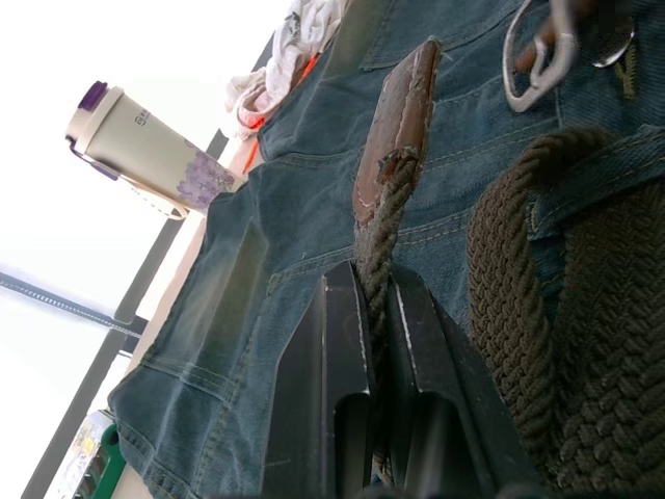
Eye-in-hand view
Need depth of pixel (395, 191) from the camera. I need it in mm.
80 mm from the camera.
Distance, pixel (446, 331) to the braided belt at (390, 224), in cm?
They're about 2.3 cm apart.
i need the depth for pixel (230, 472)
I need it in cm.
The camera is 21.3 cm from pixel (230, 472).
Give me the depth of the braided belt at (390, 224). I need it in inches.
3.1 in from the camera.
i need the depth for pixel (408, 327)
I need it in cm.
Roughly 6.7 cm.
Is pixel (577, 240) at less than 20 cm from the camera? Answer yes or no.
yes
